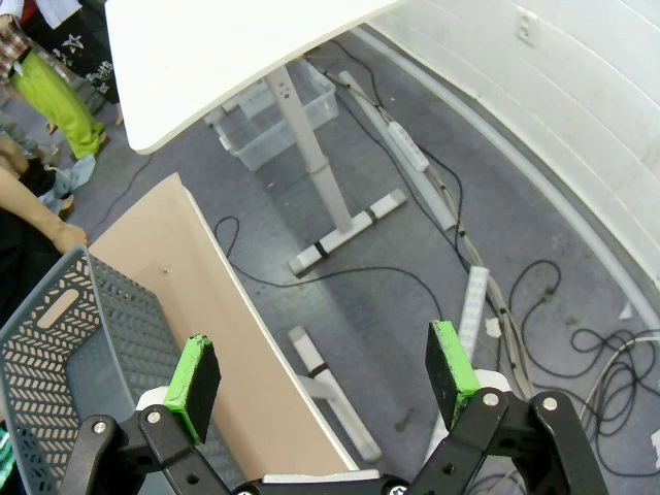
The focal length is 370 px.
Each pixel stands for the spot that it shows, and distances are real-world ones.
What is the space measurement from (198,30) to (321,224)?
35.40 inches

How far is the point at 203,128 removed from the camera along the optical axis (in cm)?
185.0

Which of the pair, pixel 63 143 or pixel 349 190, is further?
pixel 63 143

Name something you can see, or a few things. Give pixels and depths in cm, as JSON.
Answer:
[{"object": "grey basket", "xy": [63, 382], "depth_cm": 40.9}]

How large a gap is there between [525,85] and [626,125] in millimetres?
409

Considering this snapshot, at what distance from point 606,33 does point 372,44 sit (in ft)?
4.544

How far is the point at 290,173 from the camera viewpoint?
62.45 inches

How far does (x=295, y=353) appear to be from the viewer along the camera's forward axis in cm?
129.3

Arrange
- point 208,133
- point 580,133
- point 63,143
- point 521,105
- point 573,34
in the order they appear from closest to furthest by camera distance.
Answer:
point 573,34
point 580,133
point 521,105
point 208,133
point 63,143

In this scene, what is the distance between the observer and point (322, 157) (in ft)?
3.135

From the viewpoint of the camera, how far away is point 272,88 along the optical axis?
70.2 centimetres

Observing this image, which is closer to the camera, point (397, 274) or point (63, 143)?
point (397, 274)

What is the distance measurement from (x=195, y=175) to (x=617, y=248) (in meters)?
1.842

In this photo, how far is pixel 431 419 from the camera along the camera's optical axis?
1.097 metres

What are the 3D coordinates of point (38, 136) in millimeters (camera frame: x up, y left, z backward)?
(1081, 2605, -2504)

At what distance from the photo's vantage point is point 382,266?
1.332 m

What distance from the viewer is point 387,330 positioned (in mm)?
1244

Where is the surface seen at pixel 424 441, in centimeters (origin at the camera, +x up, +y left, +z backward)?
(-58.6, -29.9, -107.5)
